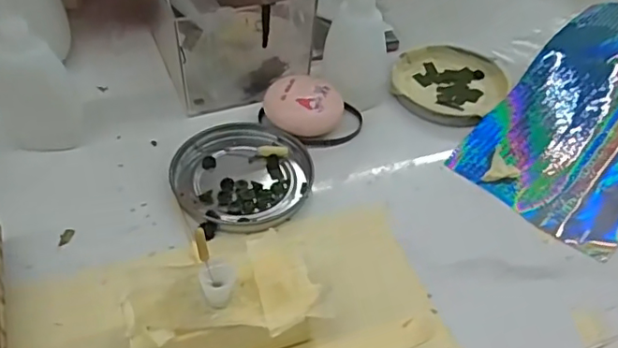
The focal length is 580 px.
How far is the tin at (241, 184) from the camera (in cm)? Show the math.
Edge pixels: (168, 177), (314, 177)
True size: about 8.4 cm
Apparent size = 314 - 168 = 146 px
Distance from the camera = focal length * true size / apparent size = 580 * 8.4 / 146 = 33.4 cm
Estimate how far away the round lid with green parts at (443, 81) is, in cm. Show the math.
Edge pixels: (390, 86), (509, 86)
True size: about 8.2 cm
Apparent size = 509 - 390 = 119 px
Distance from the camera = focal length * true size / apparent size = 580 * 8.2 / 119 = 40.0 cm
